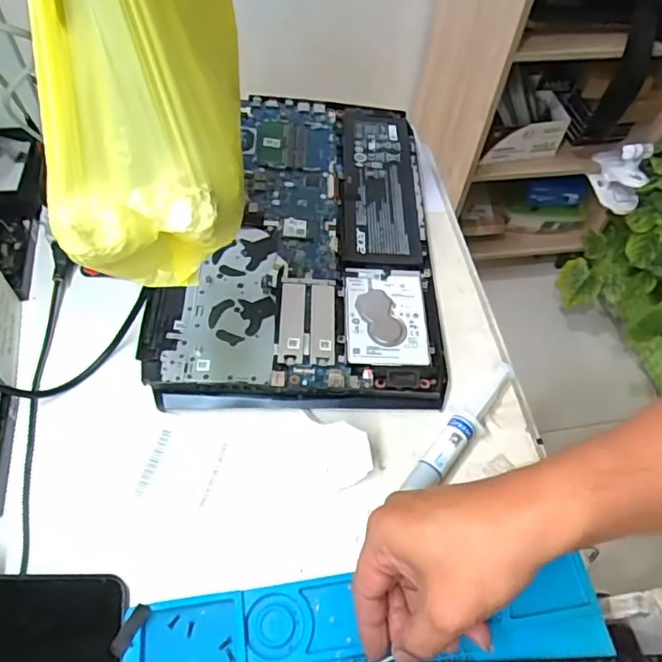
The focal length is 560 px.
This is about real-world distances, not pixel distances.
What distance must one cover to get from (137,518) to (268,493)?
9.7cm

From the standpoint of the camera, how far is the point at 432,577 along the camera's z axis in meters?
0.304

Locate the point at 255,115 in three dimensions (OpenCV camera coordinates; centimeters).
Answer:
(-8.5, -24.2, 63.0)

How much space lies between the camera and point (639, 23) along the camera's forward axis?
993mm

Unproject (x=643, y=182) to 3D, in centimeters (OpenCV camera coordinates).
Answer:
(62.6, -29.9, 112.7)

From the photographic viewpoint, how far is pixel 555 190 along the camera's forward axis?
4.394ft

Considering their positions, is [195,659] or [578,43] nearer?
[195,659]

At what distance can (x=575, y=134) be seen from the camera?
3.903 feet

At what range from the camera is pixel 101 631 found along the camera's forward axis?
0.358 meters

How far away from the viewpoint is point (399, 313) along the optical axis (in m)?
0.490

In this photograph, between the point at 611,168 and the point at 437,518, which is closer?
the point at 437,518

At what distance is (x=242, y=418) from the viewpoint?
454 millimetres

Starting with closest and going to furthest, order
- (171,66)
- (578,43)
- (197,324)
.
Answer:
(171,66)
(197,324)
(578,43)

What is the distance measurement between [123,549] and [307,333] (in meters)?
0.213

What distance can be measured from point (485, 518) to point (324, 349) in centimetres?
20.5

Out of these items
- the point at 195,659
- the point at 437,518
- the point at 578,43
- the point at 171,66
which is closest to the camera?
the point at 171,66

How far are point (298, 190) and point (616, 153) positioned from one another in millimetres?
915

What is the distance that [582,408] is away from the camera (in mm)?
1313

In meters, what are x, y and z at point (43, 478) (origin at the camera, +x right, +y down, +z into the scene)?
(-0.216, 0.111, 0.423)

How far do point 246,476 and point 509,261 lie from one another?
1201 millimetres

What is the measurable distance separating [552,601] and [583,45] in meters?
0.937

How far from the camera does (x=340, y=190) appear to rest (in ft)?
1.875

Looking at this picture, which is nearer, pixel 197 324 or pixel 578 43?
pixel 197 324
